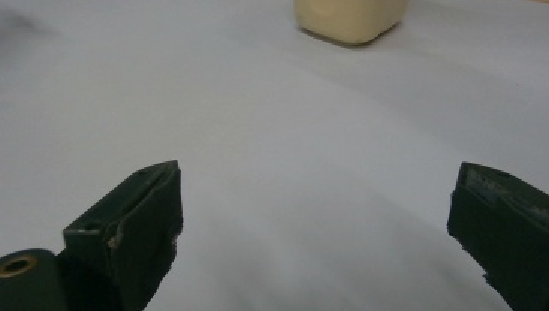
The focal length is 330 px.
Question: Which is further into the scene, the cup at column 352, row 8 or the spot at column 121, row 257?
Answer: the cup at column 352, row 8

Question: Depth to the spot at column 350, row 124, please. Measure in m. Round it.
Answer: 0.21 meters

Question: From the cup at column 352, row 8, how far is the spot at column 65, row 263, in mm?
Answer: 249 millimeters

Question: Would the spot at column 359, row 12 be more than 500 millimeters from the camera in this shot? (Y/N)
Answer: N

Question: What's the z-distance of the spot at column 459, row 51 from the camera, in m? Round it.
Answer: 0.26 meters

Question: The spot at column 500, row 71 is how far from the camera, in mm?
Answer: 234 millimeters

